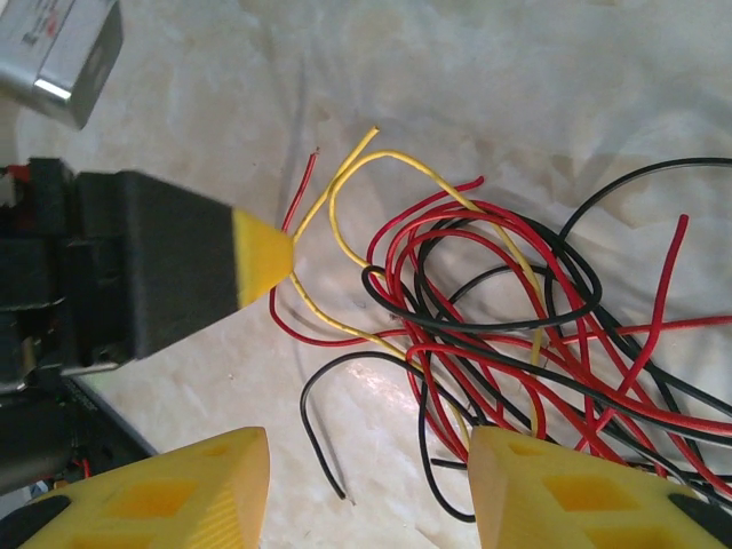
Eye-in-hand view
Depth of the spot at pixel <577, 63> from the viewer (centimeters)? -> 19.5 centimeters.
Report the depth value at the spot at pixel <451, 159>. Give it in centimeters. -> 22.2 centimeters.
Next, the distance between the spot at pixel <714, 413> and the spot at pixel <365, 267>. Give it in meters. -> 0.157 meters.
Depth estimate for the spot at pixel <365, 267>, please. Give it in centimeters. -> 22.3 centimeters.
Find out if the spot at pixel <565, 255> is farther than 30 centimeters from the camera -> No.
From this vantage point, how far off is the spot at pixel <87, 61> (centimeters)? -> 14.6 centimeters.
